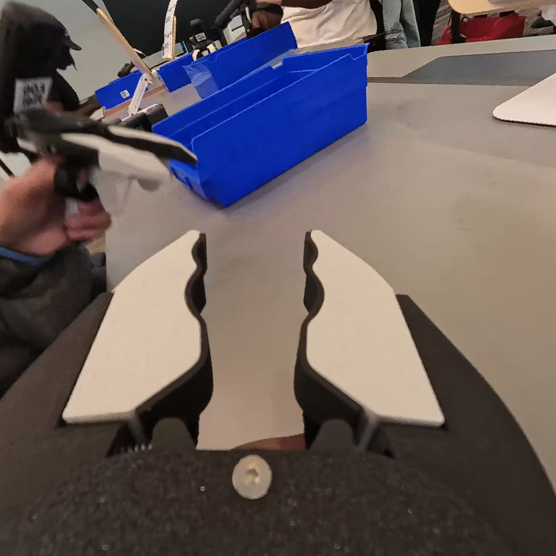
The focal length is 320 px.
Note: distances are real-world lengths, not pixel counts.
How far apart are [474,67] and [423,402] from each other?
2.077 feet

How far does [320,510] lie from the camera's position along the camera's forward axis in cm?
4.9

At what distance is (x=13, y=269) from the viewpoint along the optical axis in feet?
0.937

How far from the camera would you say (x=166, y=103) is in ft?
3.960

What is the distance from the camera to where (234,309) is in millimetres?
280

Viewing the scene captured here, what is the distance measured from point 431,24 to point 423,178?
3052mm

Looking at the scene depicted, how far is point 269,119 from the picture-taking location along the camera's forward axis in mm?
389

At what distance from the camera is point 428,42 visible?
8.305ft

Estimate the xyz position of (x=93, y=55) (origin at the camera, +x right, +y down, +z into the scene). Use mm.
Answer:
(-2377, -2853, 3682)

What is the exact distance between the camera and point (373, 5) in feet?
3.932

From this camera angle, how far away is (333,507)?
0.049 metres

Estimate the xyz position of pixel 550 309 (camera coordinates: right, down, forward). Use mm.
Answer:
(158, 17, 201)

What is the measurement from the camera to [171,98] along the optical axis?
1.257m

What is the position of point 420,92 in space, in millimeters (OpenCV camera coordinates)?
(223, -299, 505)

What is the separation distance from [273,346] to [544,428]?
15.0 centimetres
